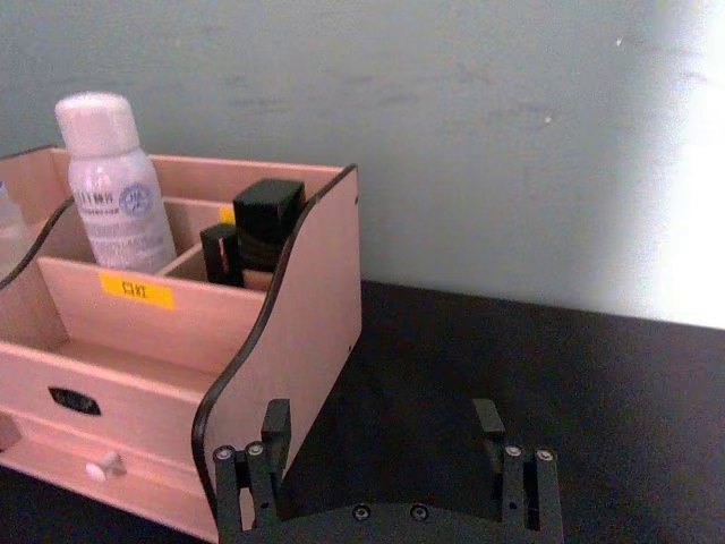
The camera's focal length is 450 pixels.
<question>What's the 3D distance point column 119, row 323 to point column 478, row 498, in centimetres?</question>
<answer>22.8cm</answer>
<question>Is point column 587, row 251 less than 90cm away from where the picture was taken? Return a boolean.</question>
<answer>true</answer>
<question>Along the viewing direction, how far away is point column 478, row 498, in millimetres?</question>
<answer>235mm</answer>
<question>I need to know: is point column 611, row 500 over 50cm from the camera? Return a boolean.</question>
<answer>false</answer>
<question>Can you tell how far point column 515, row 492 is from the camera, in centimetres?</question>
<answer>12.1cm</answer>
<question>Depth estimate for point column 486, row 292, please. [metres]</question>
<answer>0.419m</answer>
